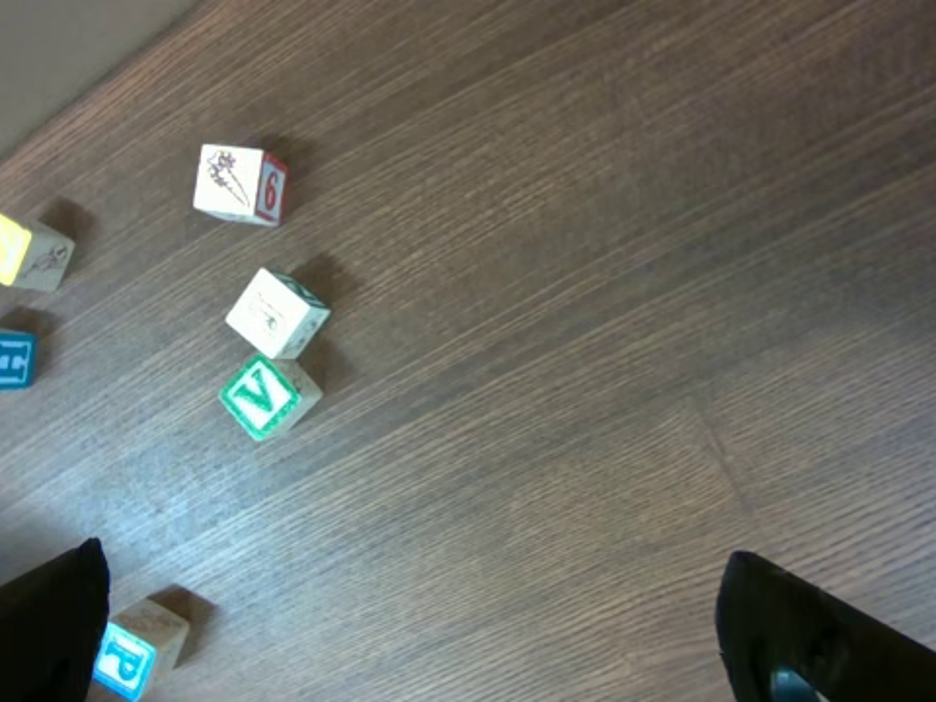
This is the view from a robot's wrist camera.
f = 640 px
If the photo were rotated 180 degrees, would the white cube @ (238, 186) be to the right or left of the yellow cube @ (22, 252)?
left
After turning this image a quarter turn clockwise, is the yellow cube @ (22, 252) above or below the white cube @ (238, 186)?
above
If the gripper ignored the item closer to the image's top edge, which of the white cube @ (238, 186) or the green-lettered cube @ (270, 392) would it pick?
the green-lettered cube
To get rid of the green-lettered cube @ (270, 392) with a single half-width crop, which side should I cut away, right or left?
left
